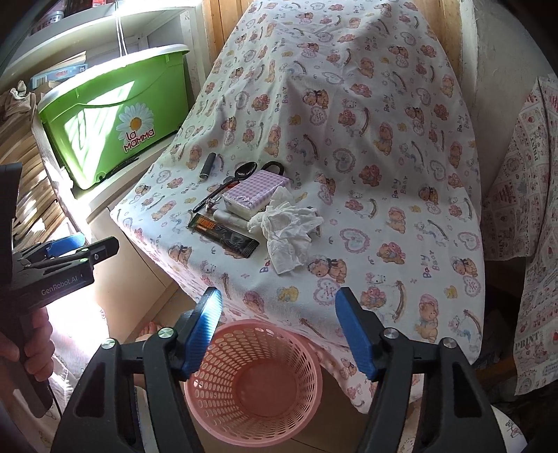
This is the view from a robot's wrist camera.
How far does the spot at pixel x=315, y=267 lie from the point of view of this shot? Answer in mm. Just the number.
202
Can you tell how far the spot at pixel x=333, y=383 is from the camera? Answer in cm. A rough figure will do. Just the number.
40
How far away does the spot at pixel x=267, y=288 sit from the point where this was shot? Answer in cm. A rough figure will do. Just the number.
19
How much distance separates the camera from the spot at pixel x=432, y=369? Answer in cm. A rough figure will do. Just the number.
5
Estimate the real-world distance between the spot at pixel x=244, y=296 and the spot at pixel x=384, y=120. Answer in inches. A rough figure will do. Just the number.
11
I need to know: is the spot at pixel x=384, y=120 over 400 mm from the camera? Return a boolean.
false
